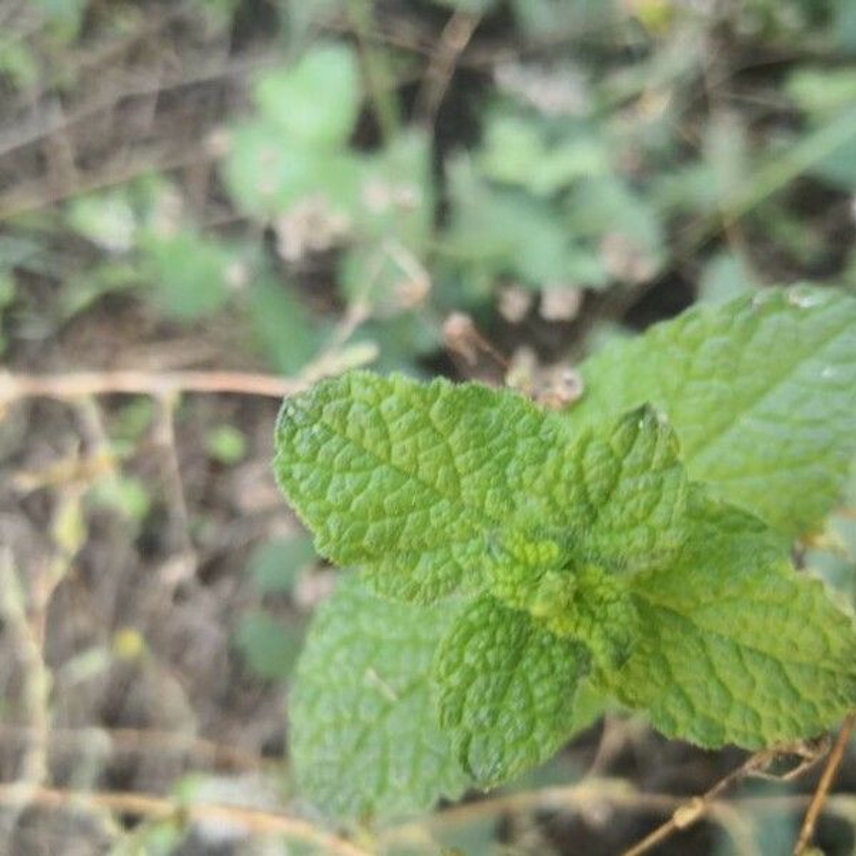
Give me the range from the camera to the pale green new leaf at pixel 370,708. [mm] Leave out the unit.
266
